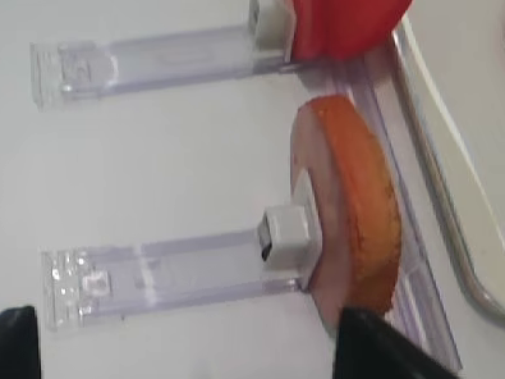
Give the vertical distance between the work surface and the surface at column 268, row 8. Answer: 43 mm.
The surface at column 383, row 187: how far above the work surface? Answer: 99 mm.
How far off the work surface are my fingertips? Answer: 183 mm.
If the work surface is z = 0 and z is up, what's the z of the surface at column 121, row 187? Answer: 0 mm.
